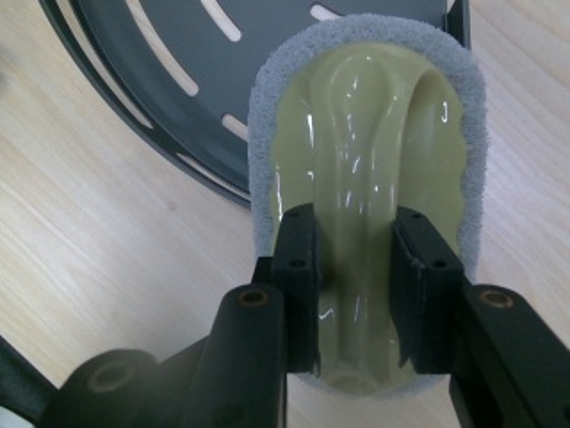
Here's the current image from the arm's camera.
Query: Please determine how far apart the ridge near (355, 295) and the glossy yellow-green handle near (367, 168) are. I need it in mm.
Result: ~33 millimeters
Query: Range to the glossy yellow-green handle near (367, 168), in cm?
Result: ~9.6 centimeters
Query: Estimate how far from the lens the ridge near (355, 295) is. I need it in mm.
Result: ~100 millimeters
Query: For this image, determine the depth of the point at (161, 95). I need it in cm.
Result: ~23.9 centimeters
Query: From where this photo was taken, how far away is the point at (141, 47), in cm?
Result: ~23.9 centimeters
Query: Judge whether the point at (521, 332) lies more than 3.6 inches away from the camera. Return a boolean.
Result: false
